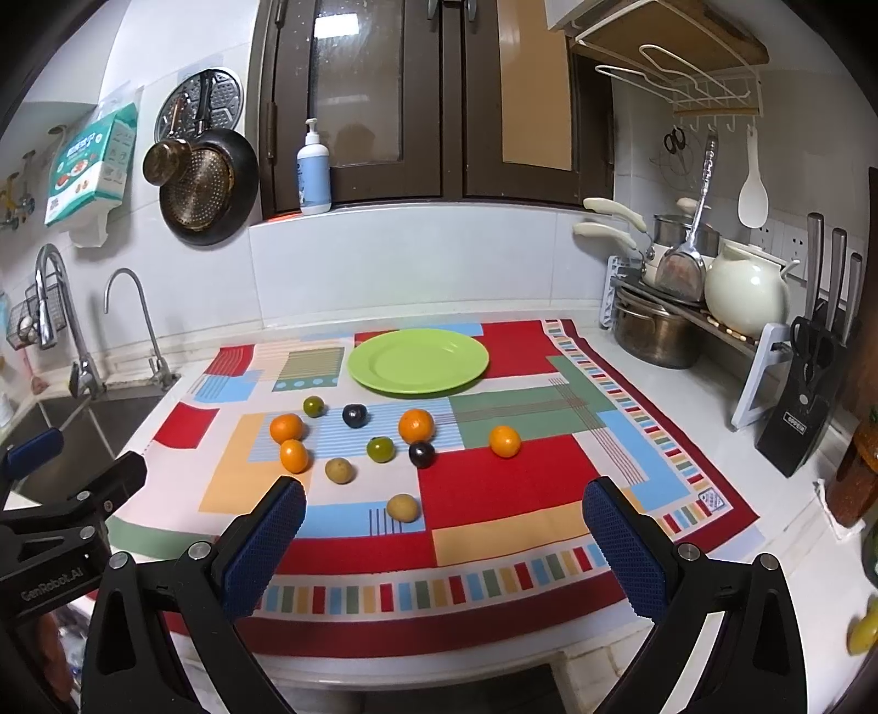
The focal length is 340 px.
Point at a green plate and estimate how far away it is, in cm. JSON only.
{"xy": [404, 360], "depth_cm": 54.1}
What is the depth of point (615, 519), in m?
0.080
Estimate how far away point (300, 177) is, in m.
0.482
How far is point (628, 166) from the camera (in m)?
0.541
